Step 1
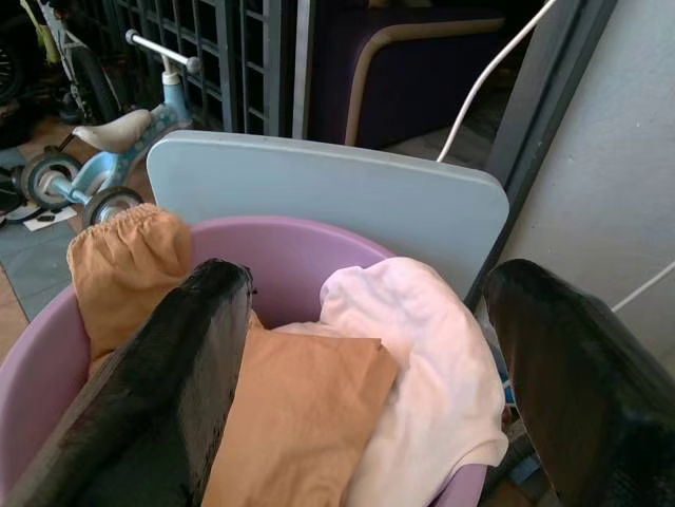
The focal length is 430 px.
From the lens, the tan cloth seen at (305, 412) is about 31 cm away.
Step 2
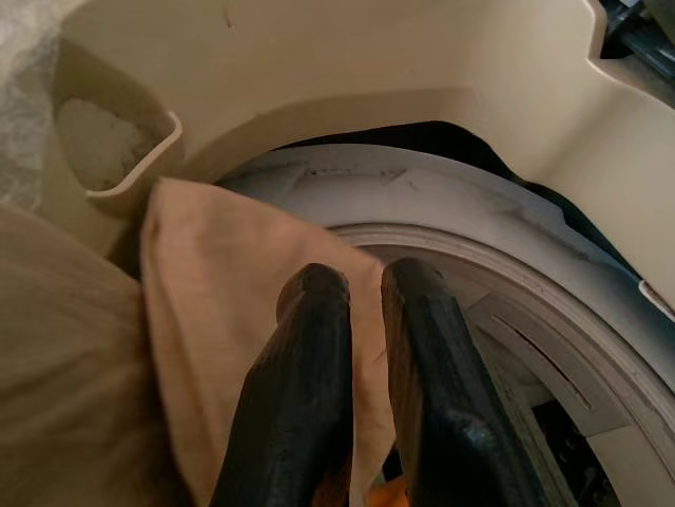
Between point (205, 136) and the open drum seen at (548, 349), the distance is 30 cm.
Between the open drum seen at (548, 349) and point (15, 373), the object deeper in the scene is the open drum seen at (548, 349).
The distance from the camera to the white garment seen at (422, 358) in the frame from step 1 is 34 cm.
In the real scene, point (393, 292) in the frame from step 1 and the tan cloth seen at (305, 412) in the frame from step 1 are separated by 13 cm, point to point.
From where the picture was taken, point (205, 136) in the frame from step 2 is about 22 cm away.
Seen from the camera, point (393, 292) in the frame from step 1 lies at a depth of 38 cm.
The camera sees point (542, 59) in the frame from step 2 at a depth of 22 cm.
